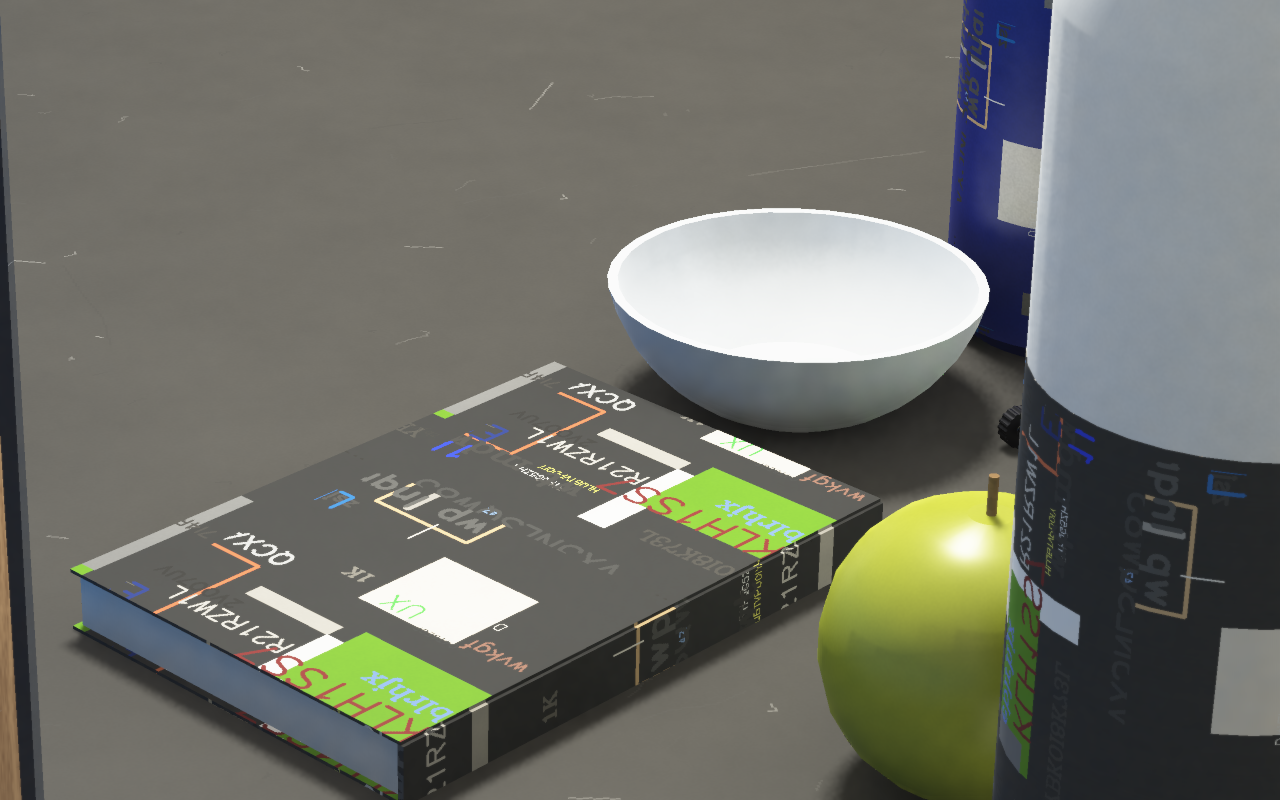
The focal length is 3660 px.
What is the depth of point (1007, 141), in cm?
108.5
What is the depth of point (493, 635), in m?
0.92
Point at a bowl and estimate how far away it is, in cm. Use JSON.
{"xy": [797, 312], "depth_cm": 111.7}
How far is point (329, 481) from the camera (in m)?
0.99
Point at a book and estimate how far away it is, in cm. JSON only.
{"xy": [473, 576], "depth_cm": 94.4}
